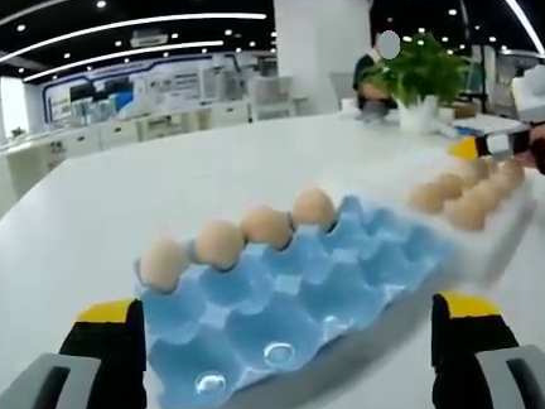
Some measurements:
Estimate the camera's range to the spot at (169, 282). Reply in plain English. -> 6.9 in or so.
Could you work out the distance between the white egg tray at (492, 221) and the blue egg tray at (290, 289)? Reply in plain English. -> Around 8.3 in.
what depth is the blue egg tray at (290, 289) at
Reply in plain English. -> It's roughly 6.2 in from the lens.
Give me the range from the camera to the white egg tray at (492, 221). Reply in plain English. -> It's about 7.8 in away.
